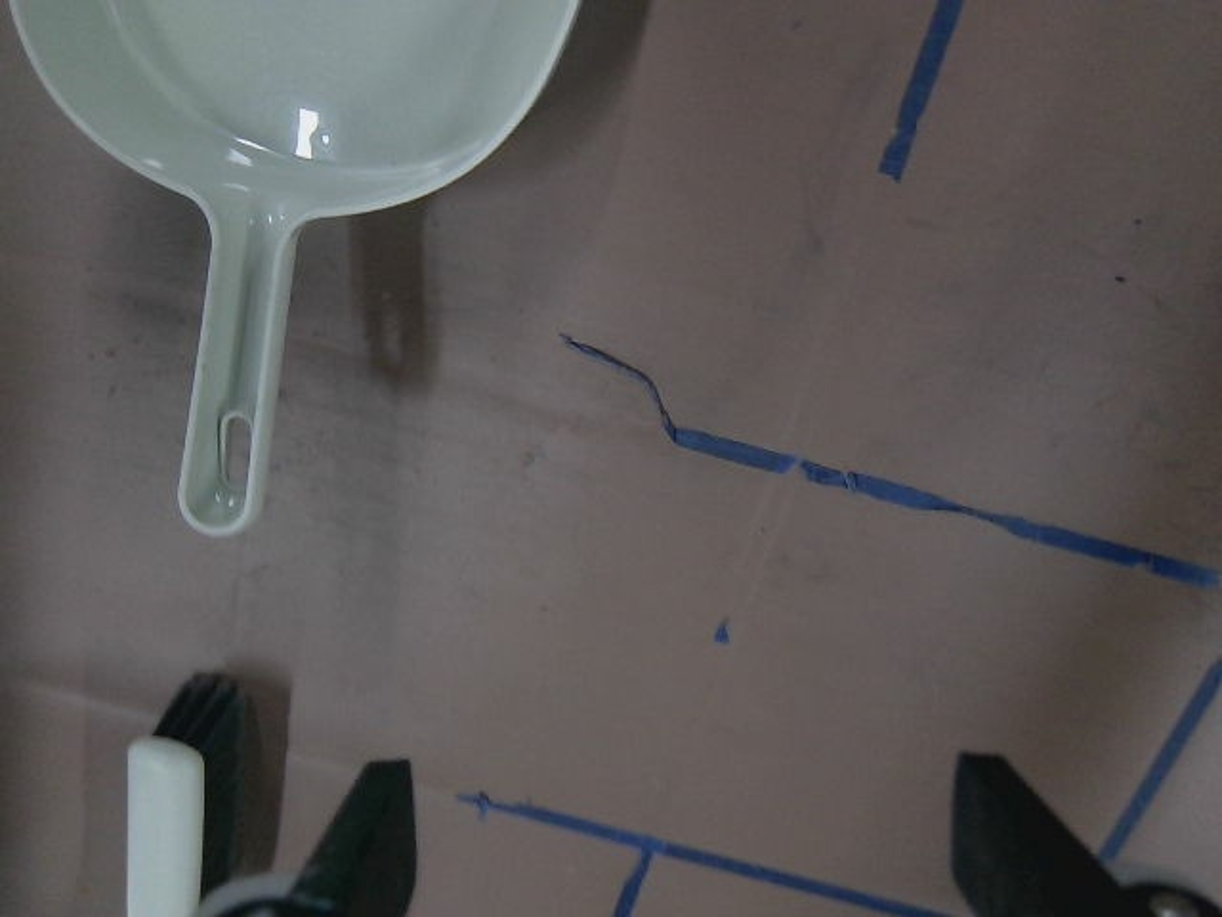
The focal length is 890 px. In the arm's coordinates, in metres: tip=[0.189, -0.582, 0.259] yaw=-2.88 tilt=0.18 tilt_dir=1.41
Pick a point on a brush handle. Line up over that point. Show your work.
Brush handle: at (163, 765)
Spot straight below the gripper: (682, 427)
Error right in the image ≈ -0.257 m
Error up in the image ≈ -0.162 m
Image right, in the arm's axes = (cos(yaw), sin(yaw)) = (cos(-2.88), sin(-2.88)) = (-0.966, -0.259)
Image up, in the arm's axes = (-sin(yaw), cos(yaw)) = (0.259, -0.966)
Move = error right × image right + error up × image up = -0.257 × (-0.966, -0.259) + (-0.162) × (0.259, -0.966) = (0.206, 0.223) m
New position = tip + move = (0.189, -0.582) + (0.206, 0.223) = (0.395, -0.359) m
Length of the move = √(0.206² + 0.223²) = 0.304 m
Lined up to begin with (within 0.02 m)? 0.304 ≥ 0.02, so no
